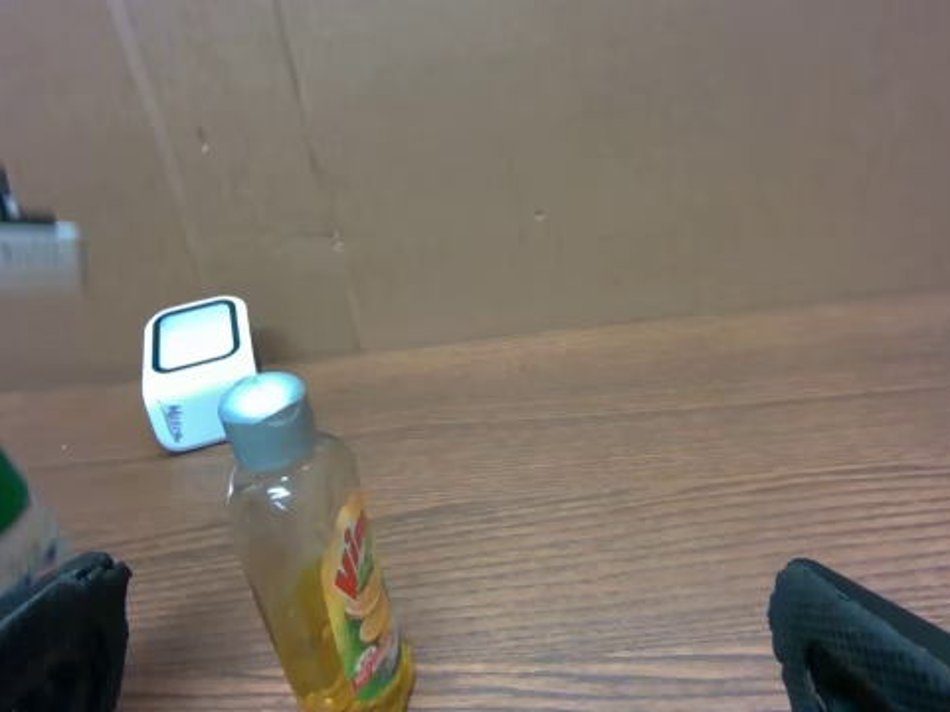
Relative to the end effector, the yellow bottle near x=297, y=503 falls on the left.
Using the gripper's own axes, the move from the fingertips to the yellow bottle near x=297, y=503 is 0.060 m to the left, 0.072 m down and 0.113 m forward.
